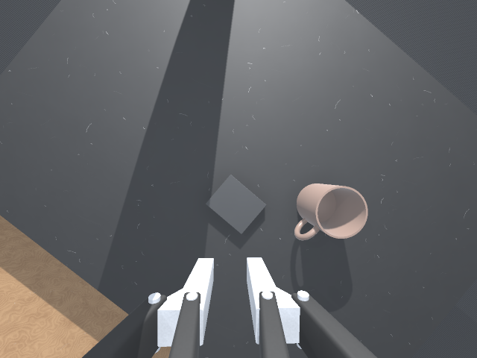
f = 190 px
- What's the hand-relative offset to the spot at pixel column 194, row 123?
- Left 72 millimetres, then up 158 millimetres, then forward 261 millimetres
- how much the gripper must go left-right, up-down and front-back for touching the box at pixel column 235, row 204?
- Right 10 millimetres, then up 0 millimetres, then forward 235 millimetres
- How much do the fingers need to go left or right to get in line with the mug?
- Right 204 millimetres
- Where do I need to move, side to side and up and down, to be pointing at the spot at pixel column 244, row 148?
- Right 27 millimetres, then up 108 millimetres
